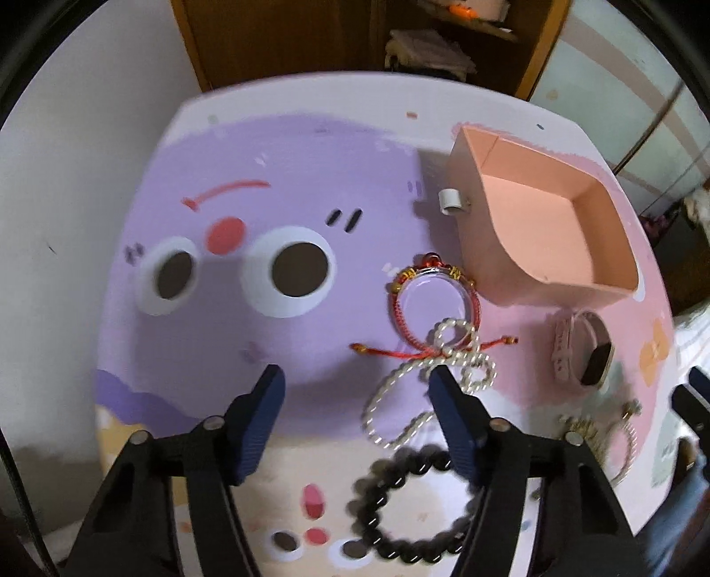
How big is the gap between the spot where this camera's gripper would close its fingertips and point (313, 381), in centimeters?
6.2

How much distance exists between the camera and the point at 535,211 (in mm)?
237

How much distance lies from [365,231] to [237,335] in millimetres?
131

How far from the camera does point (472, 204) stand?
0.628ft

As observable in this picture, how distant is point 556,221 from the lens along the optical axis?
0.774ft

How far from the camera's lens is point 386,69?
1001 millimetres

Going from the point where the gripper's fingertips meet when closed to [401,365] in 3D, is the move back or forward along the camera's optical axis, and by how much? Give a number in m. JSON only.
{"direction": "forward", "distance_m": 0.057}

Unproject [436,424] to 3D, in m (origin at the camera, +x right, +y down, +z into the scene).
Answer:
(0.060, 0.088, 0.174)

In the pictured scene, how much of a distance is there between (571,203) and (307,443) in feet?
1.262

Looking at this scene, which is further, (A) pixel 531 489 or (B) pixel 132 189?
(B) pixel 132 189

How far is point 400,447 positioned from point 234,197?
0.840 ft

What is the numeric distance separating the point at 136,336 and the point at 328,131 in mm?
286

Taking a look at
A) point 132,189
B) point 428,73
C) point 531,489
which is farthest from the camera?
point 428,73

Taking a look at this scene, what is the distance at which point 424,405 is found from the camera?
179 mm

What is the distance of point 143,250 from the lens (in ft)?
0.691

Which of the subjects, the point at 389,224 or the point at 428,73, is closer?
the point at 389,224

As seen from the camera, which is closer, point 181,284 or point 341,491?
point 341,491

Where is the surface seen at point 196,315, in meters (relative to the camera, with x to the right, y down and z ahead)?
(-0.125, 0.012, 0.193)

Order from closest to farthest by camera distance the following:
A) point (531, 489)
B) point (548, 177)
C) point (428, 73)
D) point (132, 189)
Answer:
point (531, 489)
point (548, 177)
point (132, 189)
point (428, 73)

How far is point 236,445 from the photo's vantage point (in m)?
0.067

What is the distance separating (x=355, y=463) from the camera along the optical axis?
0.165 m

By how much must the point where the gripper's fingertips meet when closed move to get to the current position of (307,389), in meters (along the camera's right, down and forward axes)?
(-0.031, 0.026, 0.050)

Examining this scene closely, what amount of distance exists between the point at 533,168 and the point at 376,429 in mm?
296

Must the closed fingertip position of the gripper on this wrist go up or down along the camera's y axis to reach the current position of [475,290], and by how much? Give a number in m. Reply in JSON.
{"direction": "up", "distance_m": 0.044}

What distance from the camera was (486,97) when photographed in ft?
1.040

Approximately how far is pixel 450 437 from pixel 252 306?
0.540 ft

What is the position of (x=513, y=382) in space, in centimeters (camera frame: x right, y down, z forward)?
(12.8, 6.5, 18.4)
